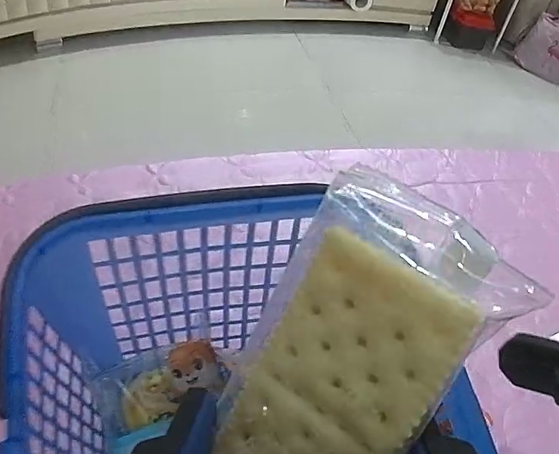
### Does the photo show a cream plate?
no

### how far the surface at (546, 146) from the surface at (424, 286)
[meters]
1.446 metres

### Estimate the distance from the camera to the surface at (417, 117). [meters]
1.226 metres

